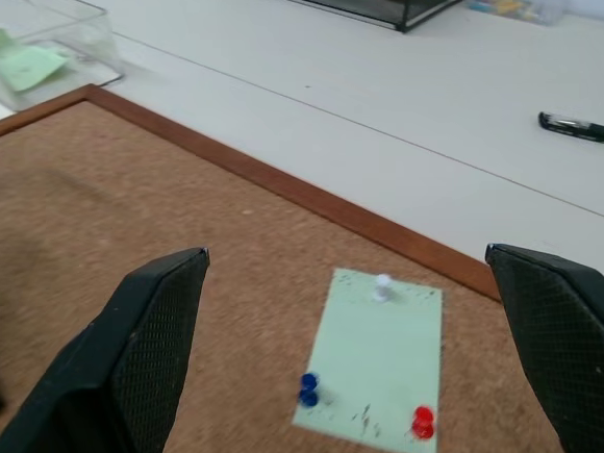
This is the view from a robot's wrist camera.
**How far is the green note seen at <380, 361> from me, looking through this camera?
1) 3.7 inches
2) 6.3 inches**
2) 6.3 inches

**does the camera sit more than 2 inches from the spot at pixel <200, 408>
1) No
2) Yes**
2) Yes

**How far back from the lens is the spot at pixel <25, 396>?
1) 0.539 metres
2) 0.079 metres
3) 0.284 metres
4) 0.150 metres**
4) 0.150 metres

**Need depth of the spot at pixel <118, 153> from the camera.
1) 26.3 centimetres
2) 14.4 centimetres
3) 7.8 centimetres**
1) 26.3 centimetres

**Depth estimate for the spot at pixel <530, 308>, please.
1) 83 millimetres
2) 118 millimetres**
1) 83 millimetres

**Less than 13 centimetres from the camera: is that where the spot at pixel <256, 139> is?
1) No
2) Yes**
1) No

